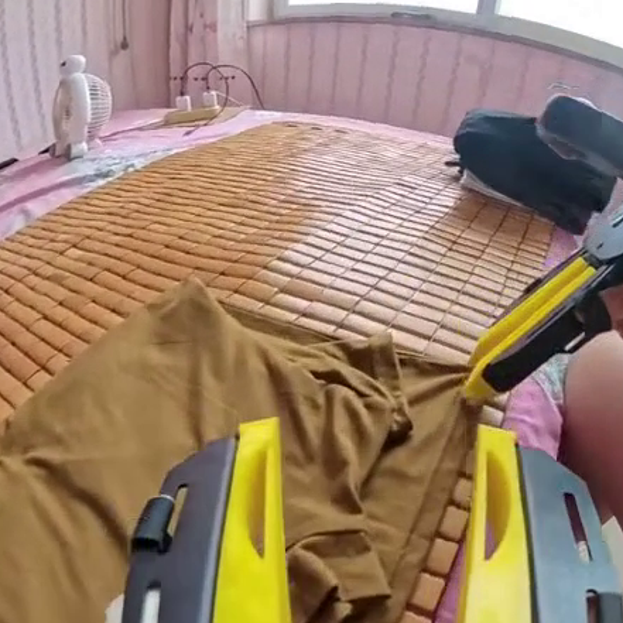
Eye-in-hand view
(1) At what distance from the camera does the surface at (355, 74) appear?
Solution: 183.8 cm
(2) At what distance from the camera does the surface at (332, 180) appear?
Solution: 81.0 cm
(3) At what distance from the camera does the surface at (103, 596) appear?
Solution: 19.8 cm
(4) At what distance from the camera does the surface at (315, 93) appear?
Solution: 199.8 cm
(5) At what distance from the camera does the surface at (373, 575) appear?
Solution: 19.6 cm
(6) At what distance from the camera does the surface at (328, 250) appear?
Solution: 55.1 cm
